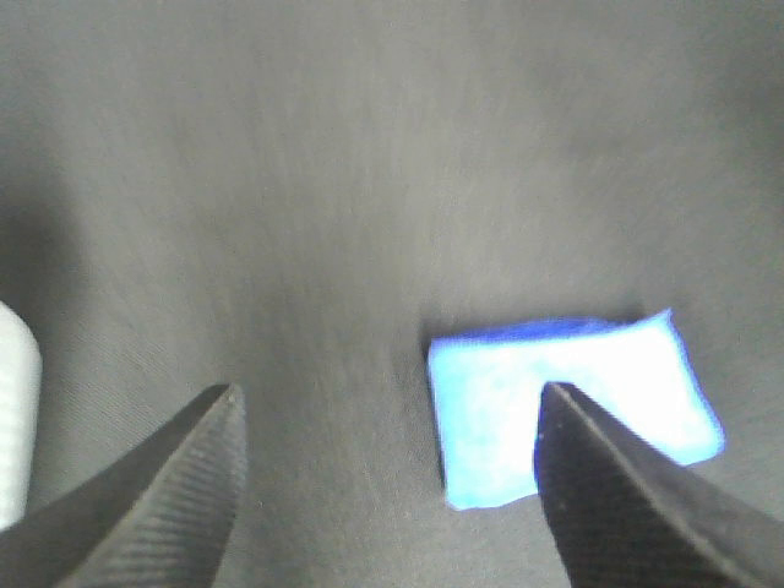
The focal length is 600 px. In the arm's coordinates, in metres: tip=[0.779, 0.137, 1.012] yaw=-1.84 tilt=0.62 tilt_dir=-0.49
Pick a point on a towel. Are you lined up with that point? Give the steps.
Towel: at (488, 373)
Where the gripper would land if it went straight down: (310, 416)
Gap right in the image ≈ 0.106 m
Gap up in the image ≈ 0.027 m
Image right, in the arm's axes = (cos(yaw), sin(yaw)) = (cos(-1.84), sin(-1.84)) = (-0.266, -0.964)
Image up, in the arm's axes = (-sin(yaw), cos(yaw)) = (0.964, -0.266)
Move = gap right × image right + gap up × image up = 0.106 × (-0.266, -0.964) + 0.027 × (0.964, -0.266) = (-0.002, -0.109) m
New position = tip + move = (0.779, 0.137) + (-0.002, -0.109) = (0.777, 0.028) m
Distance to move = √((-0.002)² + (-0.109)²) = 0.109 m
Lined up (within 0.02 m)? 0.109 ≥ 0.02, so no
